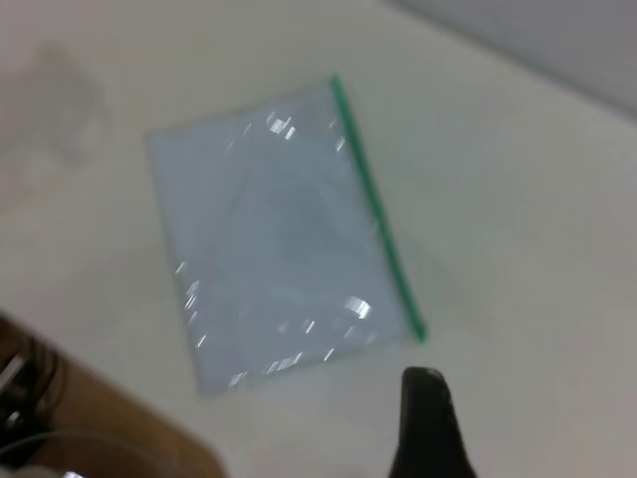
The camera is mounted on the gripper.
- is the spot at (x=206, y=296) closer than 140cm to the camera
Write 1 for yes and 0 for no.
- 1
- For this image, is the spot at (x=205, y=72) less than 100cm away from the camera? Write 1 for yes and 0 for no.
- 1
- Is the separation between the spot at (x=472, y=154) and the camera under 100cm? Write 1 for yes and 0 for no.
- 1
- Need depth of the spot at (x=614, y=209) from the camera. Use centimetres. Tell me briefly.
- The spot at (x=614, y=209) is at a depth of 66.8cm.
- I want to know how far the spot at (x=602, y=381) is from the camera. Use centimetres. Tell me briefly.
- Measured from the camera, the spot at (x=602, y=381) is 60.3cm away.
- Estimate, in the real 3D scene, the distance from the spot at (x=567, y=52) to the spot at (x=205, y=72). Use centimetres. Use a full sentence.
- In the real scene, the spot at (x=567, y=52) and the spot at (x=205, y=72) are separated by 42.4cm, point to point.
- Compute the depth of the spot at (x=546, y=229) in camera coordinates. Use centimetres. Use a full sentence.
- From the viewpoint of this photo, the spot at (x=546, y=229) is 66.0cm away.
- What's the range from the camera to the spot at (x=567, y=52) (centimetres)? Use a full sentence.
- From the viewpoint of this photo, the spot at (x=567, y=52) is 70.6cm away.
